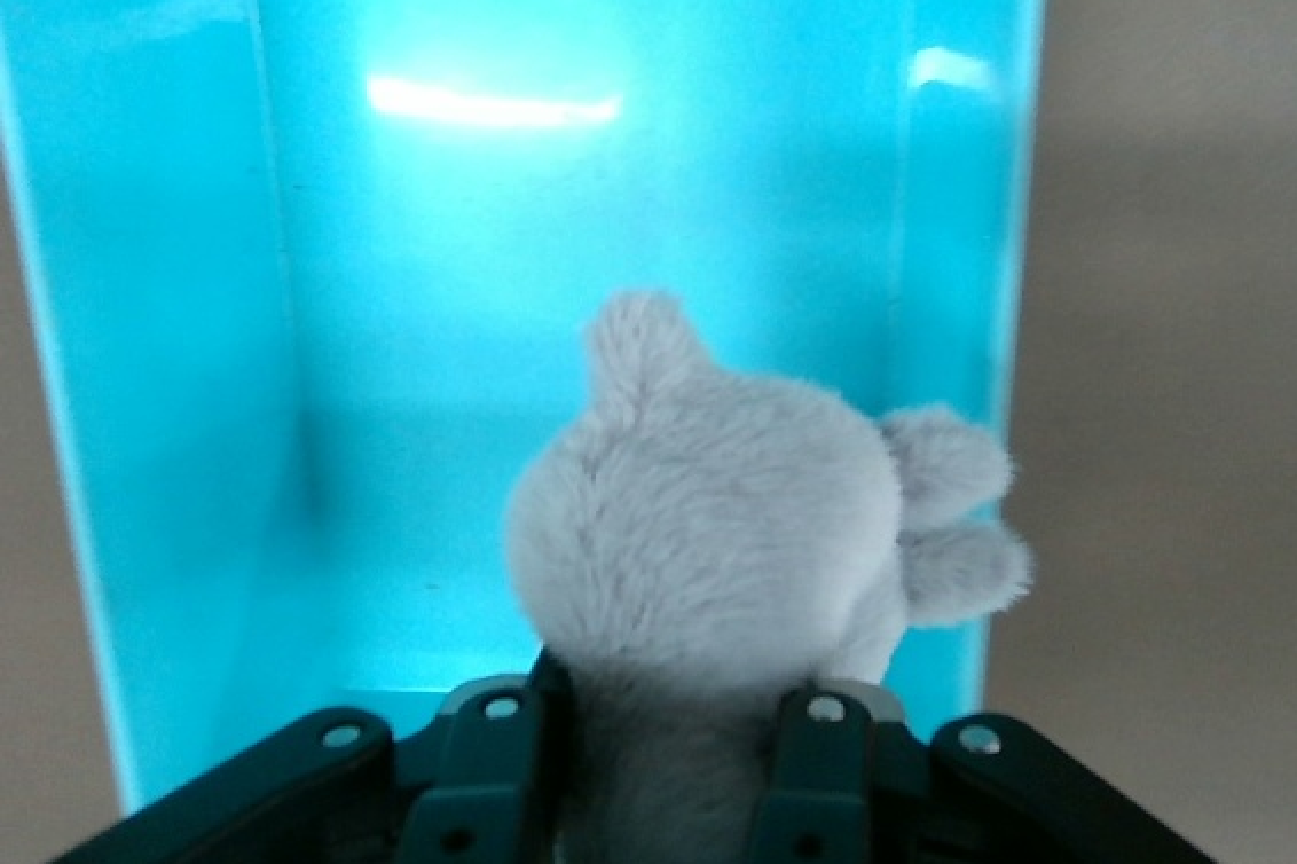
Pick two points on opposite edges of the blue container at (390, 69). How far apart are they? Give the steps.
True size: about 24.4 cm
Opposite edges: (30, 293), (1016, 293)
Size in the image = 1016 - 30 = 986 px
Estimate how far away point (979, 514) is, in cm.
17.9
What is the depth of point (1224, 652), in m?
0.354
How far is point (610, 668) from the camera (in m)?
0.123
